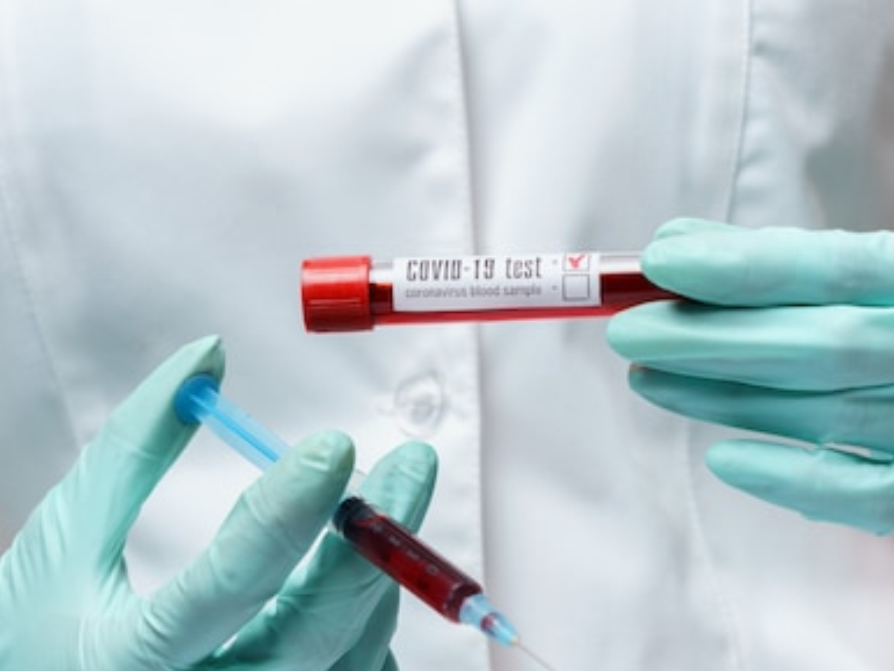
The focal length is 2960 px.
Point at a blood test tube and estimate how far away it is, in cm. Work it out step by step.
Position in the image: (467, 286)
Edges: (300, 296), (667, 291)
Size in the image = √((667 - 300)² + (296 - 291)²) = 367 px
Physical size ≈ 8.4 cm
Distance = focal length · physical size / size in the image = 2960 · 8.4 / 367 = 67.7 cm
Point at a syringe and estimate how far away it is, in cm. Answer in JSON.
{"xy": [365, 528], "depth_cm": 67.9}
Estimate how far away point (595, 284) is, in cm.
68.0
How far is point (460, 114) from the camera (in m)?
0.750
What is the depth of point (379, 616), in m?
0.708
